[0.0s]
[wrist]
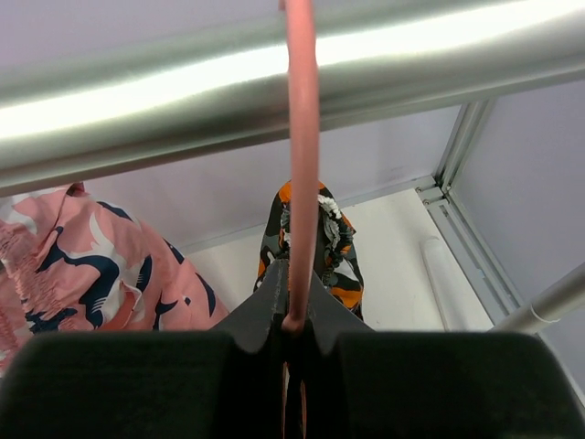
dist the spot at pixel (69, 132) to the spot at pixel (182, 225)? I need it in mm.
543 millimetres.
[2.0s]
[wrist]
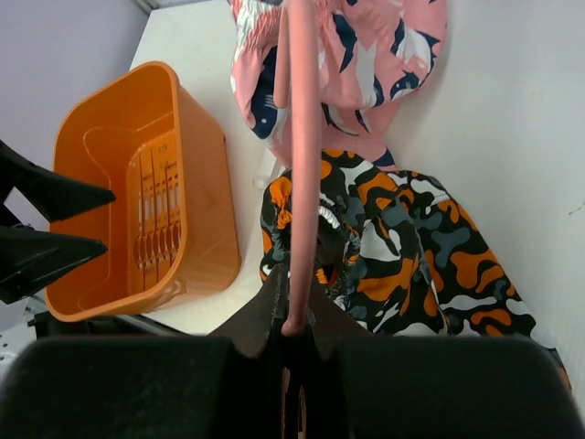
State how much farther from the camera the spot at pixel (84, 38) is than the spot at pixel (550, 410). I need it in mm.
790 millimetres.
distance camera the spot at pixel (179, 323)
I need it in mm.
621 millimetres.
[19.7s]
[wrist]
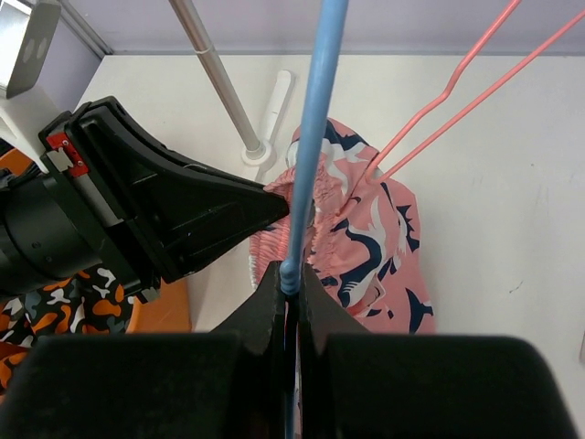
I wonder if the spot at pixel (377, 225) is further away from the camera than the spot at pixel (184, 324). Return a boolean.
False
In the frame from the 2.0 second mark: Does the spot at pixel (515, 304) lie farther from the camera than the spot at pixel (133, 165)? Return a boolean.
False
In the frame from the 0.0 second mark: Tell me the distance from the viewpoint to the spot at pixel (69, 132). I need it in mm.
71 millimetres.
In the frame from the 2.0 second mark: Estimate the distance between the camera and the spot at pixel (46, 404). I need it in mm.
30 millimetres.
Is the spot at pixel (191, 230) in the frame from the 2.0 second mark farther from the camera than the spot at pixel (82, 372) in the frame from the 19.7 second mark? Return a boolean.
True
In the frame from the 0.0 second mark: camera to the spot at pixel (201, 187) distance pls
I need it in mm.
534 millimetres.
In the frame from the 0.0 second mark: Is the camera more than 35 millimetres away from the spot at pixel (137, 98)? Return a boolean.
True
